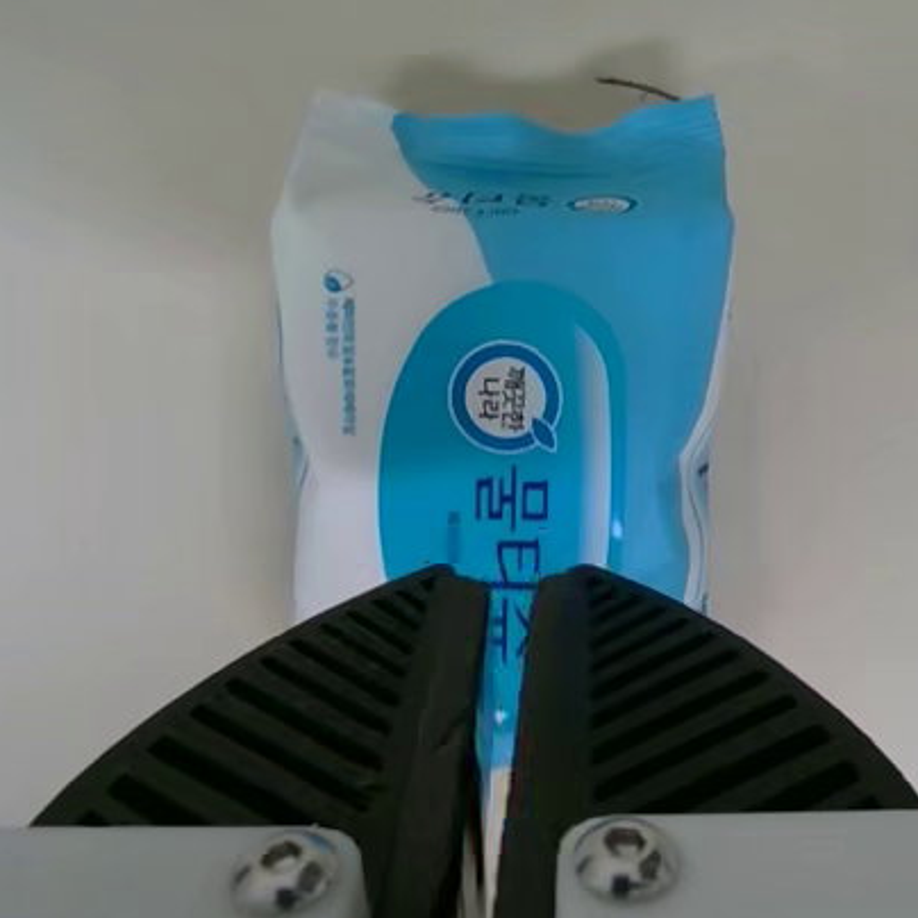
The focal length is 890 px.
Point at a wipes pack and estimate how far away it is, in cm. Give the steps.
Location: (501, 287)
Endpoints: (294, 432), (707, 437)
Apparent span = √((707 − 294)² + (437 − 432)²) = 413 px
True span ≈ 7.5 cm
Depth = focal length × true span ÷ apparent span = 890 × 7.5 ÷ 413 = 16.2 cm
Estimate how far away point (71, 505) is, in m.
0.206
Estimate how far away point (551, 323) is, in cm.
15.0
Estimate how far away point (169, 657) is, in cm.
21.7
